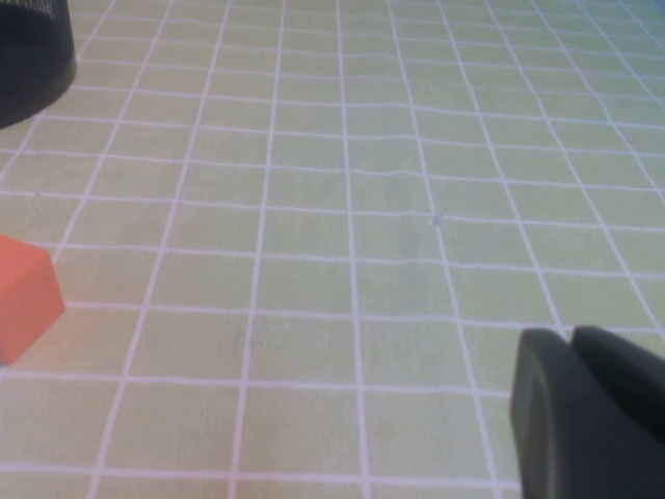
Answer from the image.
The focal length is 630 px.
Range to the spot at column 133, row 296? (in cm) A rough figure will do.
28 centimeters
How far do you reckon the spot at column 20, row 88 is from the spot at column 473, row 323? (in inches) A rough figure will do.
11 inches
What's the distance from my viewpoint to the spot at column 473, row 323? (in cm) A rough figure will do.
29 centimeters
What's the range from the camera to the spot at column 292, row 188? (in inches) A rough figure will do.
14 inches
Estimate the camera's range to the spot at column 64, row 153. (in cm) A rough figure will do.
36 centimeters
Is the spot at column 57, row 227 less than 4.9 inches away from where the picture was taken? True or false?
false
